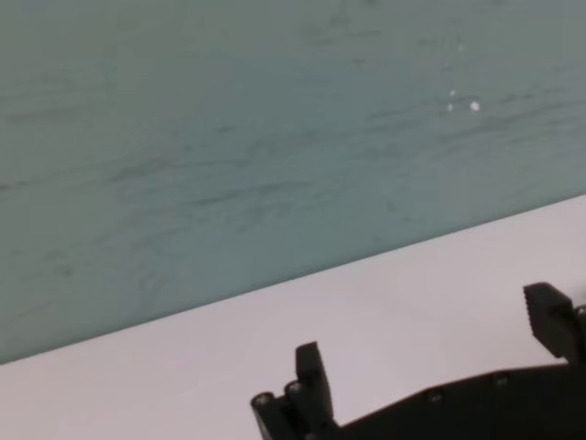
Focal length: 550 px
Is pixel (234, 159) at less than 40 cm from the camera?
No.
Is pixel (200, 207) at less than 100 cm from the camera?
Yes.
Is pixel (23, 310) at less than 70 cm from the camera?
Yes.
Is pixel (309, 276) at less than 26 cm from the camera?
No.
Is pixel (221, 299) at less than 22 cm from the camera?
No.
